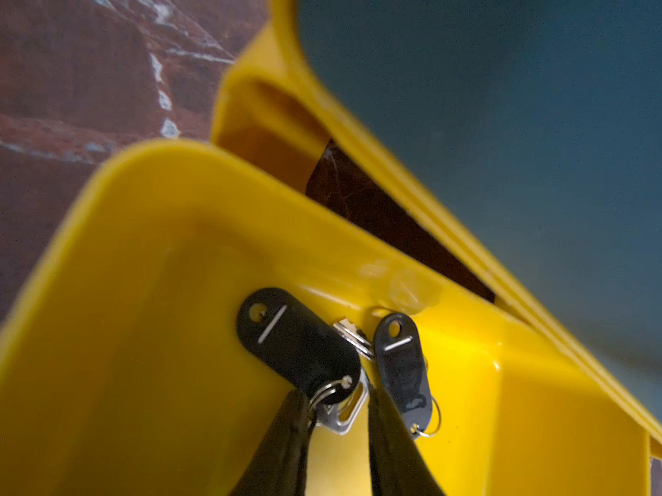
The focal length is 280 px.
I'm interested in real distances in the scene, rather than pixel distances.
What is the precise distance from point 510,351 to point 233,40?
196mm

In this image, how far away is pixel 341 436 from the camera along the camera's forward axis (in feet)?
0.351

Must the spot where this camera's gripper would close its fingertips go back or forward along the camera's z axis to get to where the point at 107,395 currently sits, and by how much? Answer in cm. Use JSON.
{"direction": "back", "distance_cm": 1.8}

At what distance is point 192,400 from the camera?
0.087 m

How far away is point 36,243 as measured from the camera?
0.077m

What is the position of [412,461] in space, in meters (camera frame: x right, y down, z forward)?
(0.019, 0.046, 0.063)

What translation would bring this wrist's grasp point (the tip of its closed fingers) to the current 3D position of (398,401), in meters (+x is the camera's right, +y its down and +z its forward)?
(0.026, 0.010, 0.021)

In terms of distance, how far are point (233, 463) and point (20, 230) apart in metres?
0.087

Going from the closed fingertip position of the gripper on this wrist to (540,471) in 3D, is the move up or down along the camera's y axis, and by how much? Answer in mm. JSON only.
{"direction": "down", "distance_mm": 48}

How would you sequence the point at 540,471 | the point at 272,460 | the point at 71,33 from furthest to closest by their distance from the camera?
the point at 540,471, the point at 71,33, the point at 272,460

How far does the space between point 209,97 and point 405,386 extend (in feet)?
0.437

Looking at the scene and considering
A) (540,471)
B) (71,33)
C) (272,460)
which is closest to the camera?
(272,460)

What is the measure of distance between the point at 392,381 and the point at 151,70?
14.0cm

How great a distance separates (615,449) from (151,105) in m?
0.217

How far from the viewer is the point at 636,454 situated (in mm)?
108

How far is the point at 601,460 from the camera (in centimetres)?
11.4

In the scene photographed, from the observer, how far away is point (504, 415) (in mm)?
150

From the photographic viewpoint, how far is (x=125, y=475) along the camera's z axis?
7.7cm

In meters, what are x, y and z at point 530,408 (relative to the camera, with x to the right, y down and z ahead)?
(0.104, 0.078, 0.142)

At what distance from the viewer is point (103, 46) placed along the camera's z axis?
89 mm

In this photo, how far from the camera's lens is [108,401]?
0.078 metres

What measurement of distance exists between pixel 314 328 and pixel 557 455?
128 millimetres

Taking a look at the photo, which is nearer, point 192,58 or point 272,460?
point 272,460

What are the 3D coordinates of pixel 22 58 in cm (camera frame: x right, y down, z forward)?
(-8.7, -5.0, 8.0)

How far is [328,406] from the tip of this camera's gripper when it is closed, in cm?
1.1

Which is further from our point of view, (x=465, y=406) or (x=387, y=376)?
(x=465, y=406)

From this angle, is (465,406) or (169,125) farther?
(465,406)
